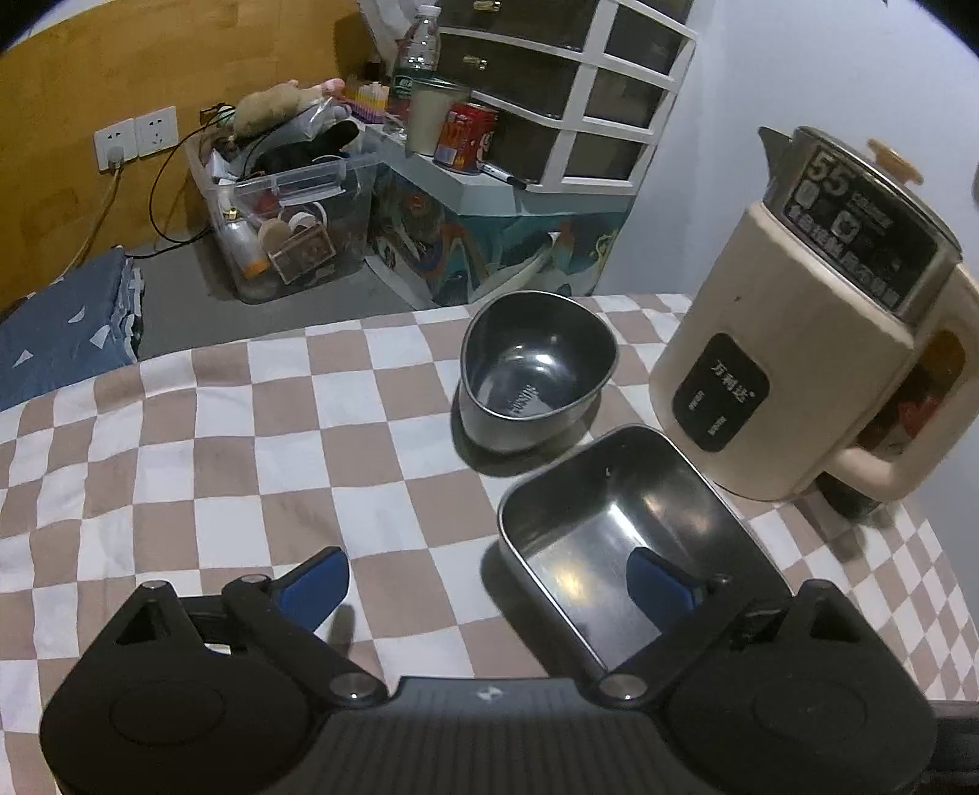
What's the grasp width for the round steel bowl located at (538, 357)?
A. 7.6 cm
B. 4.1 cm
A. 7.6 cm
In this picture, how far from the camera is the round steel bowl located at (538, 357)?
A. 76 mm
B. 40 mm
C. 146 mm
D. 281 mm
D. 281 mm
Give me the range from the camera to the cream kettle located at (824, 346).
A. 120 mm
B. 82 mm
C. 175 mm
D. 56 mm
C. 175 mm
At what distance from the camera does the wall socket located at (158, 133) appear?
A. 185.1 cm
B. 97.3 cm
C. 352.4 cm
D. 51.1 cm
D. 51.1 cm
